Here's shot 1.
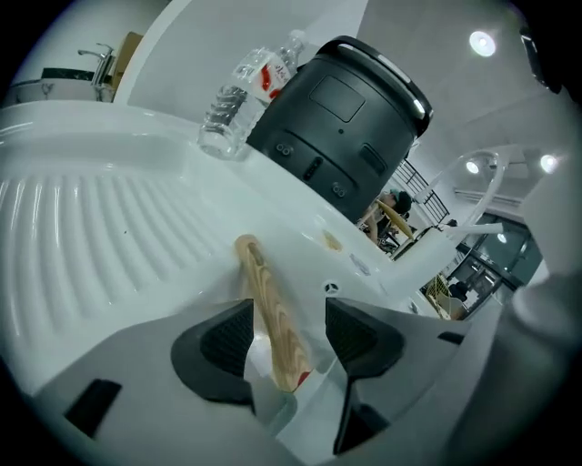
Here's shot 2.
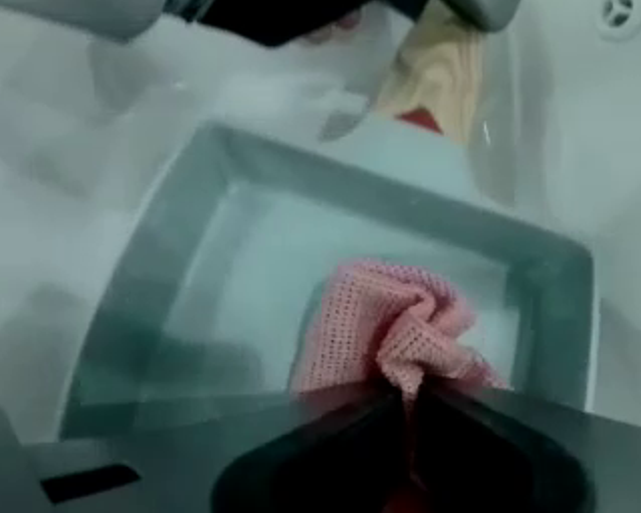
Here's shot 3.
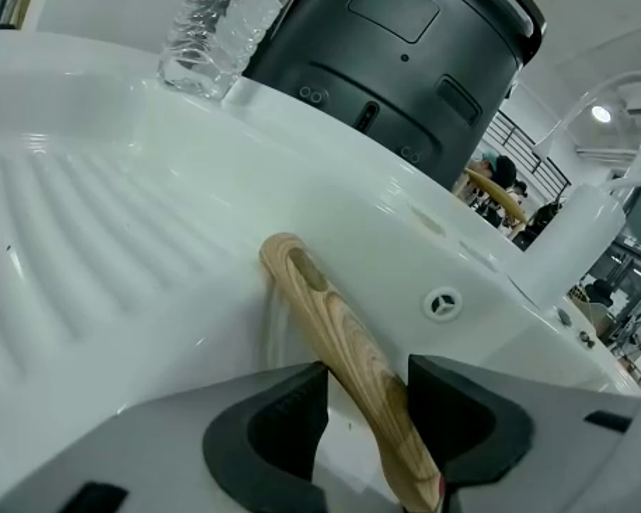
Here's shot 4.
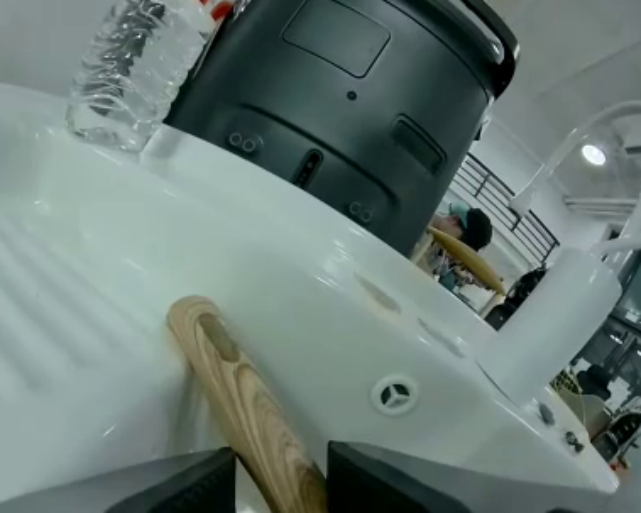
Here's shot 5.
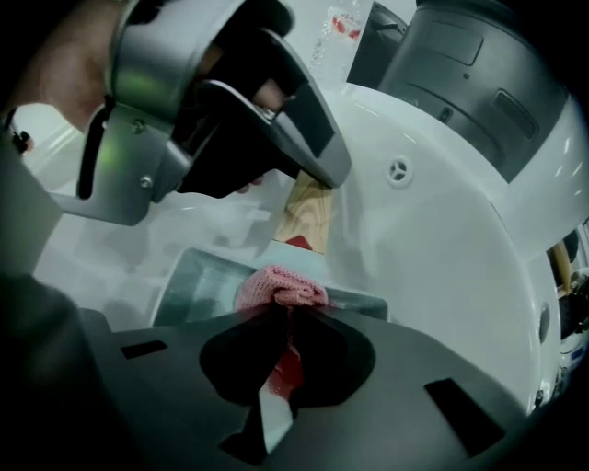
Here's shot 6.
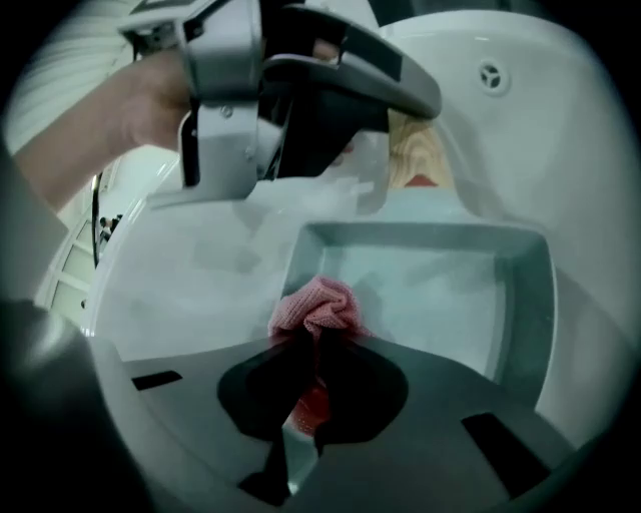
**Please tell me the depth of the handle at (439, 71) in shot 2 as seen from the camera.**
Depth: 9.1 cm.

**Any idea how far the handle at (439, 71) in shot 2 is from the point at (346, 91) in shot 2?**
Straight line: 8.8 cm.

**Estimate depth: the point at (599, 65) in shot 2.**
The point at (599, 65) in shot 2 sits about 7.8 cm away.

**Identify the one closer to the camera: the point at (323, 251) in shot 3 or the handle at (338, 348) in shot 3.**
That's the handle at (338, 348) in shot 3.

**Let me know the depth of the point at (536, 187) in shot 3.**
Depth: 434.6 cm.

